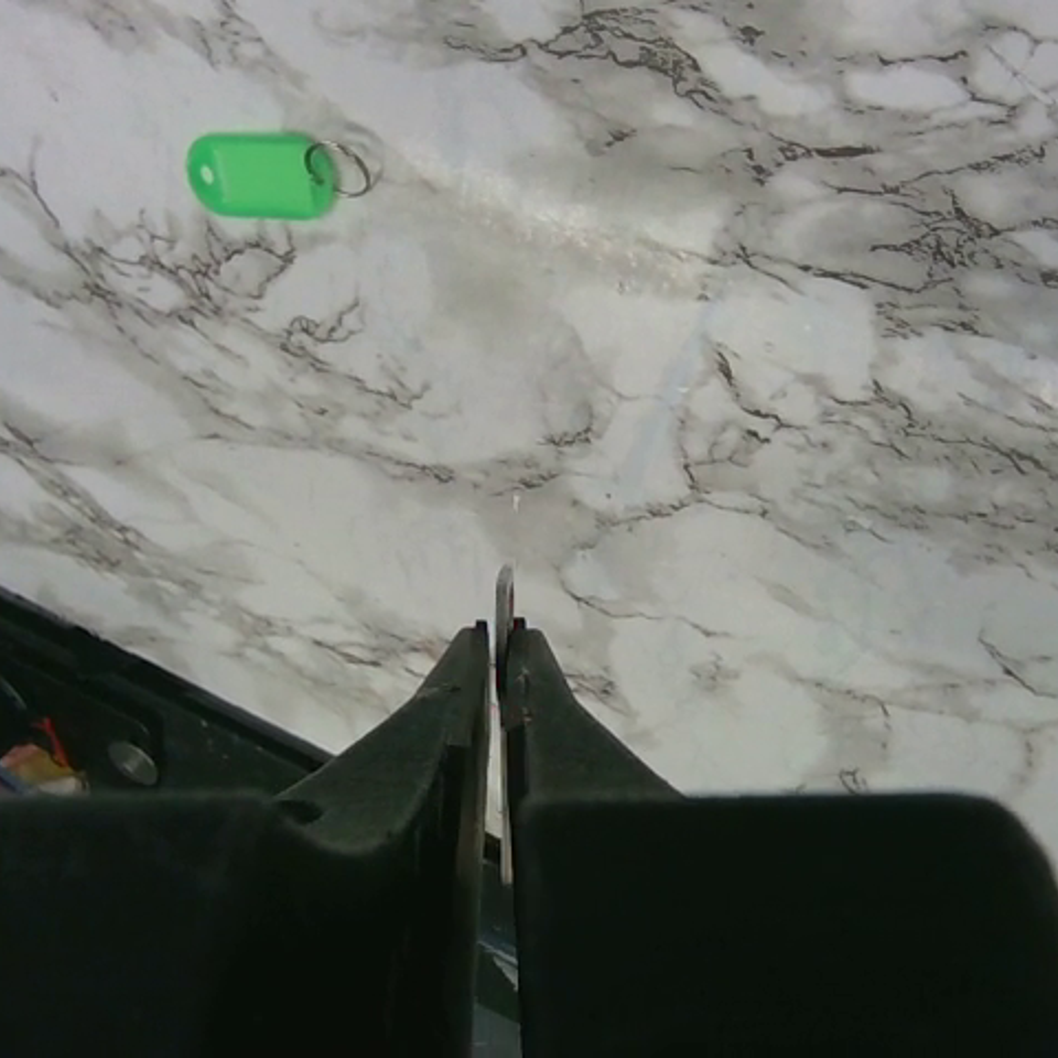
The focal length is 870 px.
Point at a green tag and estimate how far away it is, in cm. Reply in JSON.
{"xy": [245, 175], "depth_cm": 24.4}
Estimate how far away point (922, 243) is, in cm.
19.8
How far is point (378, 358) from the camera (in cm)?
26.6
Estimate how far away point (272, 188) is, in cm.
24.3
